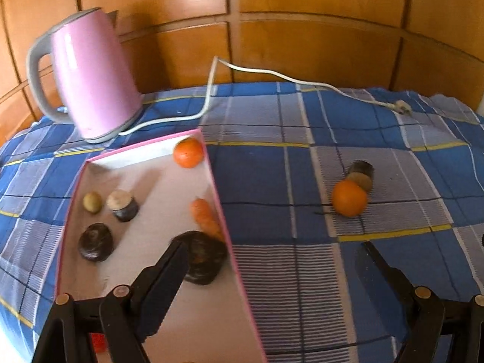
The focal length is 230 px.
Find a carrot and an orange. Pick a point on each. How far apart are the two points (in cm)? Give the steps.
Carrot: pixel (200, 211), depth ≈ 21.6 cm
Orange: pixel (349, 199), depth ≈ 22.7 cm
Gap across the image ≈ 14.8 cm
Depth gap = 22.7 − 21.6 = 1.1 cm
Straight-line distance = √(gap across the image² + depth gap²) = √(14.8² + 1.1²) = 14.8 cm
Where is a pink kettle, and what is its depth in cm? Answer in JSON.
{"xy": [100, 95], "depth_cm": 29.3}
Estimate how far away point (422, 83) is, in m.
0.48
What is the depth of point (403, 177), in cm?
29.0
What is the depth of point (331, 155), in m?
0.32
